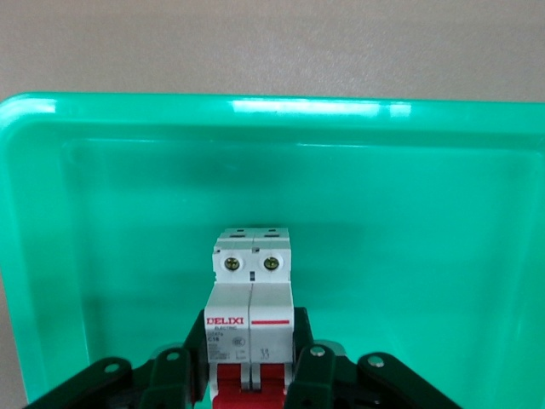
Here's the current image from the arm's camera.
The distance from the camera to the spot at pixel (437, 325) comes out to 8.6 in.
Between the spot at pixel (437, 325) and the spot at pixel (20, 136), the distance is 10.6 in.
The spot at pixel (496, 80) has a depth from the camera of 7.1 in.
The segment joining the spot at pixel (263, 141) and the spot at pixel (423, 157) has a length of 3.6 in.
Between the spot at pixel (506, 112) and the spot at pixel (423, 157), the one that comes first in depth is the spot at pixel (506, 112).
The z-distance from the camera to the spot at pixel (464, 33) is 6.8 in.
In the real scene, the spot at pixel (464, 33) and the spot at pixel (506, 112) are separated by 2.0 in, point to point.
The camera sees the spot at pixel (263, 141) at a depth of 7.3 in.
